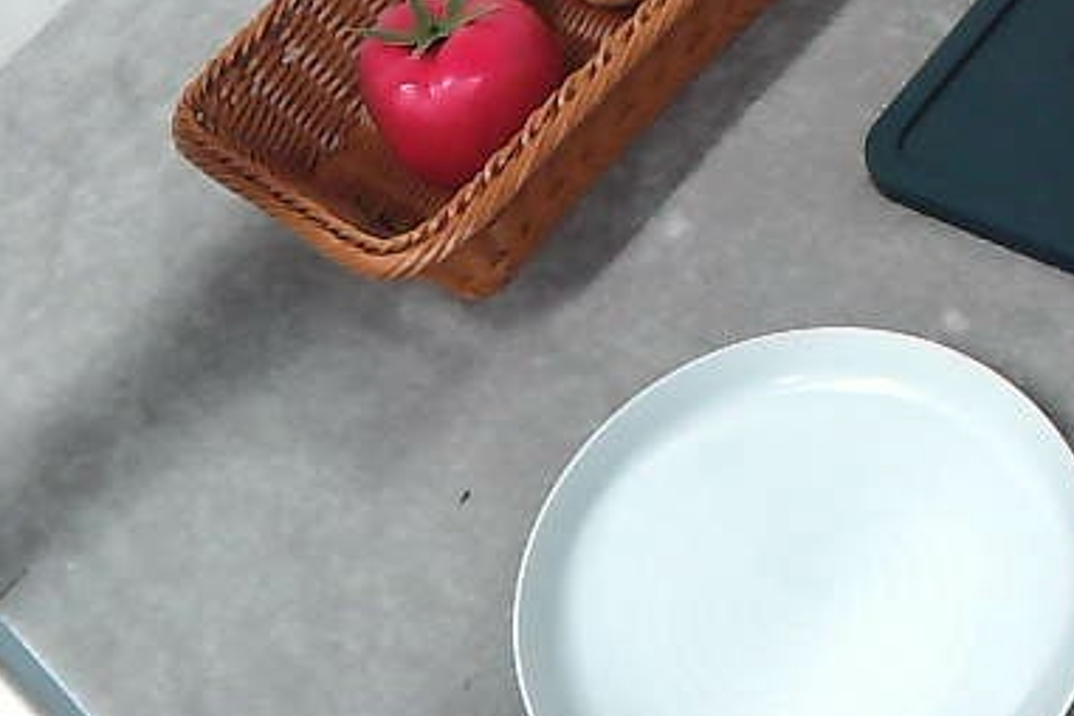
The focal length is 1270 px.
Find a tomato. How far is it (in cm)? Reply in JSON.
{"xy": [455, 66], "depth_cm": 51.0}
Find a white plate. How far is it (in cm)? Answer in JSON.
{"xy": [824, 551], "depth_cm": 40.8}
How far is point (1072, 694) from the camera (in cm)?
34.7
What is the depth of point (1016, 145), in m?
0.461
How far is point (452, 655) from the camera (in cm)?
44.4
